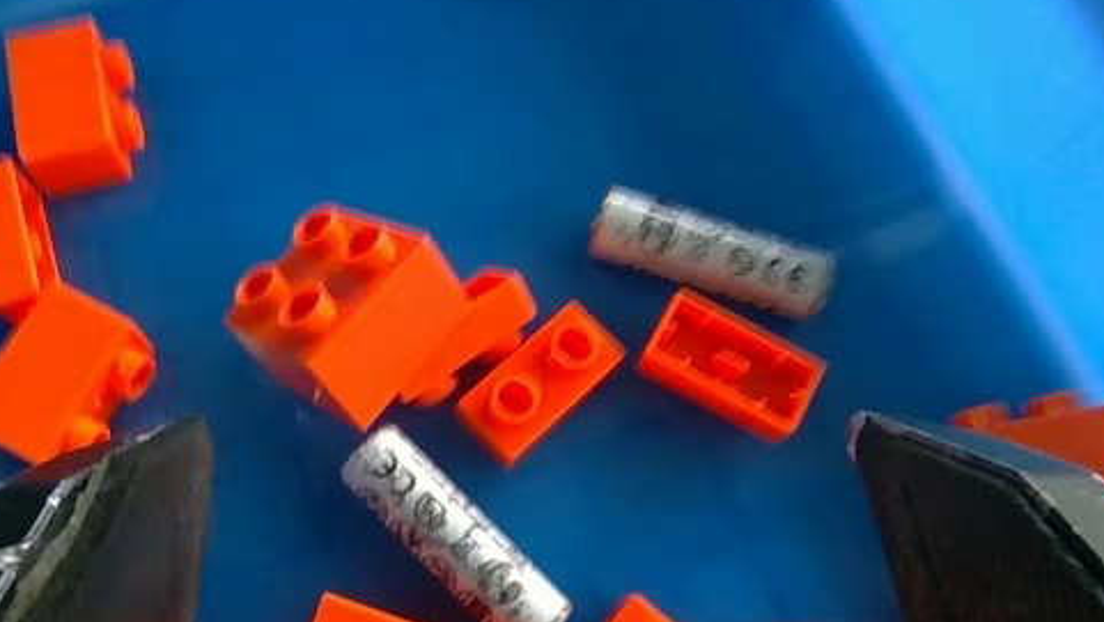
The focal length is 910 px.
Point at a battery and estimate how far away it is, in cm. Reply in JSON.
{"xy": [418, 501], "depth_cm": 15.0}
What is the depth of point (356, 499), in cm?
16.2
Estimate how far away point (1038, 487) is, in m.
0.071
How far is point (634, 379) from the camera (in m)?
0.169
